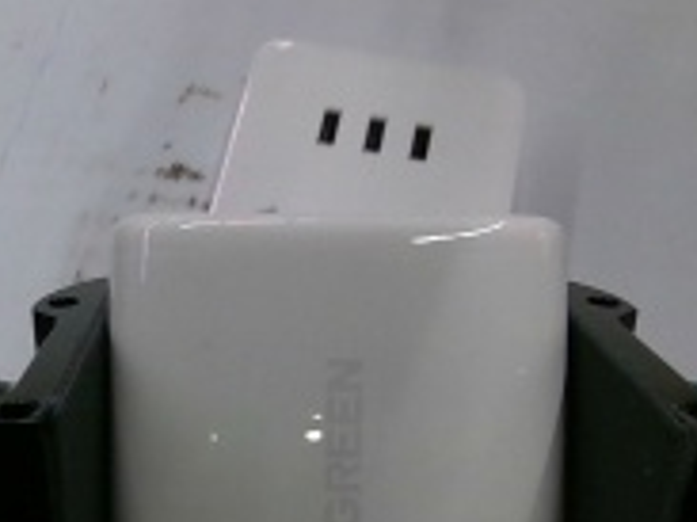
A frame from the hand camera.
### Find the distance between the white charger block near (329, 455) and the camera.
7.1 cm

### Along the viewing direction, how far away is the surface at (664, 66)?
30.9 cm

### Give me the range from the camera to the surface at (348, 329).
7.3 cm

